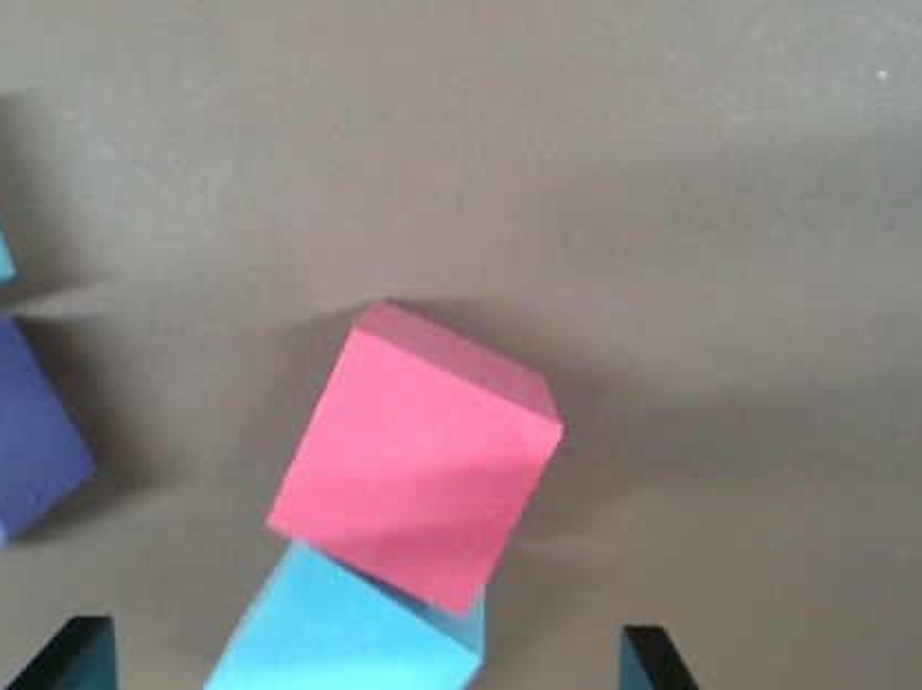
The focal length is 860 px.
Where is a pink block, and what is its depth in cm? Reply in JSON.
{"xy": [432, 436], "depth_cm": 21.9}
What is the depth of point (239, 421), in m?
0.29
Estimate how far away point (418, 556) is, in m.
0.23
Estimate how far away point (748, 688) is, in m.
0.29
